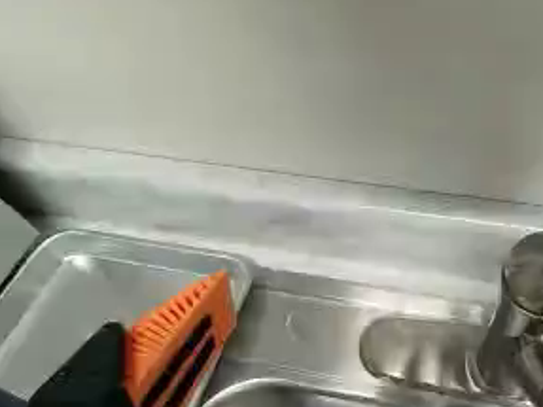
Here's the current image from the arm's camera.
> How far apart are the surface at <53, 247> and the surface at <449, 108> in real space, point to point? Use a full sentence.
The surface at <449, 108> lies at a distance from the surface at <53, 247> of about 43.9 cm.
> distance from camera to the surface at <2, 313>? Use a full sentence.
Seen from the camera, the surface at <2, 313> lies at a depth of 52.1 cm.
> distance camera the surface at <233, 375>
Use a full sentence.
The estimated depth of the surface at <233, 375> from the camera is 44.0 cm.
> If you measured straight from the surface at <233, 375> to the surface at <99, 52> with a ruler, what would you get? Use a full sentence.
In the real scene, the surface at <233, 375> and the surface at <99, 52> are separated by 29.1 cm, point to point.
